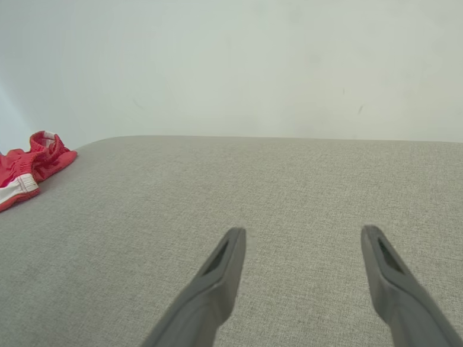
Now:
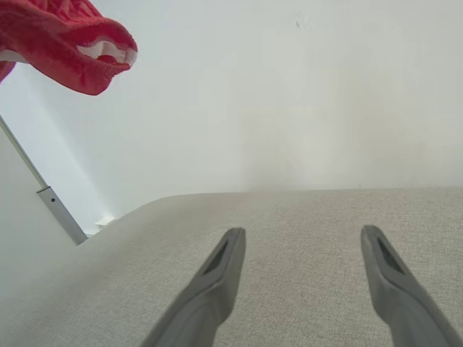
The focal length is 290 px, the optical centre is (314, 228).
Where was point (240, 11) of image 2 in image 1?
out of view
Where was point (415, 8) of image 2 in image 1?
out of view
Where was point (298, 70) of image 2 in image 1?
[252, 17]
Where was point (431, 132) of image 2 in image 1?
[371, 92]
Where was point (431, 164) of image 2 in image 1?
[371, 123]
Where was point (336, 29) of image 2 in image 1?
out of view
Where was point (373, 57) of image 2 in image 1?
[324, 13]
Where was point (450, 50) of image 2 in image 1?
[391, 15]
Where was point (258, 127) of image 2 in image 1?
[210, 71]
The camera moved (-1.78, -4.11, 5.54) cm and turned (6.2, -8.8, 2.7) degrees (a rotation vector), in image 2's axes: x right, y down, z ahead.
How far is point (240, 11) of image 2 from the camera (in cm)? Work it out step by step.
Match in image 1: out of view, so can't triangulate
Depth ≈ 50.9 cm
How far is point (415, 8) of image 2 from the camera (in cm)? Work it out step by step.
Match in image 1: out of view, so can't triangulate
Depth ≈ 40.8 cm
